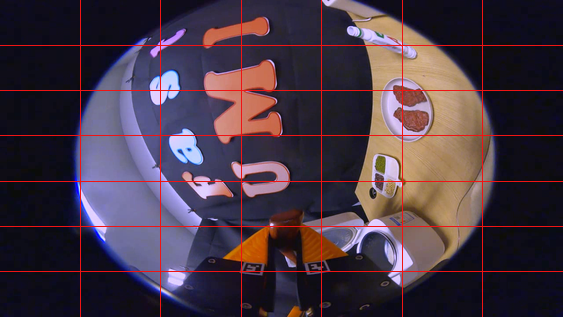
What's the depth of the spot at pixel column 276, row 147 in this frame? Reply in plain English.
Measured from the camera, the spot at pixel column 276, row 147 is 0.635 m away.

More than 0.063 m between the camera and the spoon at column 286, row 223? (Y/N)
Y.

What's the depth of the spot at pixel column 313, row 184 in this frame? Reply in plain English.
The z-distance from the camera to the spot at pixel column 313, row 184 is 0.795 m.

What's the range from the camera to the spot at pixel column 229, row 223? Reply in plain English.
From where the picture was taken, the spot at pixel column 229, row 223 is about 0.979 m away.

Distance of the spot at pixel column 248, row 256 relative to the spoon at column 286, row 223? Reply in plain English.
Going straight from the spoon at column 286, row 223 to the spot at pixel column 248, row 256 covers 0.042 m.

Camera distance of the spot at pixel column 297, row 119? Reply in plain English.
In this image, the depth of the spot at pixel column 297, row 119 is roughly 0.566 m.

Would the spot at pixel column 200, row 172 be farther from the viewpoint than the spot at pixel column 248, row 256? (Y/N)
Y.

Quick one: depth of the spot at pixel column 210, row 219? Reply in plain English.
From the lens, the spot at pixel column 210, row 219 is about 0.967 m away.

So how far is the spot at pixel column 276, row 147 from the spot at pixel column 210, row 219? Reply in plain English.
The distance separating the spot at pixel column 276, row 147 and the spot at pixel column 210, row 219 is roughly 0.898 m.

